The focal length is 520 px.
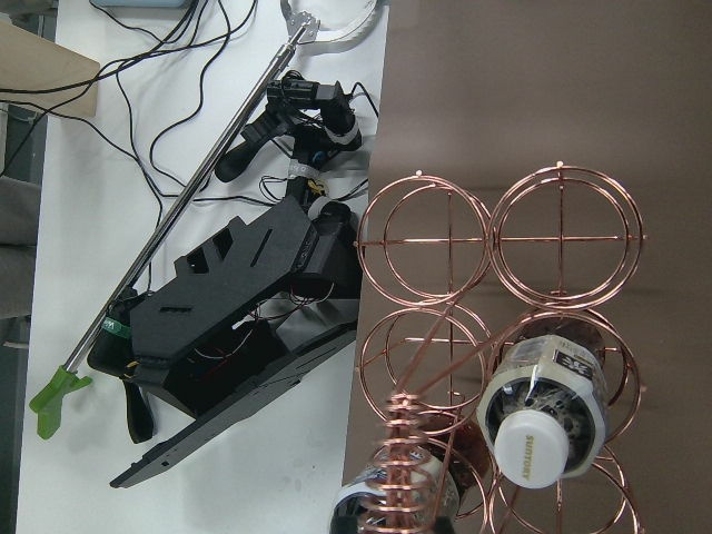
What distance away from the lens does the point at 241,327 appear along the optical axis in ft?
2.196

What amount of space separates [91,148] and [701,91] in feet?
2.803

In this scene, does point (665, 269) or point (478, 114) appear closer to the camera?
point (665, 269)

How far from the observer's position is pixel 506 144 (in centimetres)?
49.1

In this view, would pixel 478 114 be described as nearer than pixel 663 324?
No

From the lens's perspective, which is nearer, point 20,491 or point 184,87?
point 184,87

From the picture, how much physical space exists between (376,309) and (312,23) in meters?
0.400

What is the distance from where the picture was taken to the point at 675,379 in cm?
42.8

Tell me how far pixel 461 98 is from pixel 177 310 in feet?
1.233

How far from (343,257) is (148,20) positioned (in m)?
0.562

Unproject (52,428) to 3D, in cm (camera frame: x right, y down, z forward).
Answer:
(-47.9, 25.1, 81.3)

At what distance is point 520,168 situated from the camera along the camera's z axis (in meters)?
0.485

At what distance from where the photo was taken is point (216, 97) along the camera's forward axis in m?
0.764

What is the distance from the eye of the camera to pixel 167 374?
535 millimetres

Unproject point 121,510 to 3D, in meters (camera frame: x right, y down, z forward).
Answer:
(-0.373, 0.381, 0.819)

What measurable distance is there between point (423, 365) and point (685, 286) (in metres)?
0.239

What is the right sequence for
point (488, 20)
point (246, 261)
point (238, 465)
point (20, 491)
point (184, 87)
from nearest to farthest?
point (488, 20) < point (246, 261) < point (238, 465) < point (184, 87) < point (20, 491)

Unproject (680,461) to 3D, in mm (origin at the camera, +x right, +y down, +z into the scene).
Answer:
(268, 158, 425)

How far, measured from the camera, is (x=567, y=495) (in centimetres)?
46.1

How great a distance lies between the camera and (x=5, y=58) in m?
0.724

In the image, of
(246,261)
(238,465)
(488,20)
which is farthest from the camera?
(238,465)

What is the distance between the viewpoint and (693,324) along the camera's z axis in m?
0.424

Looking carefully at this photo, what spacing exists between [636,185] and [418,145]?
20.3cm
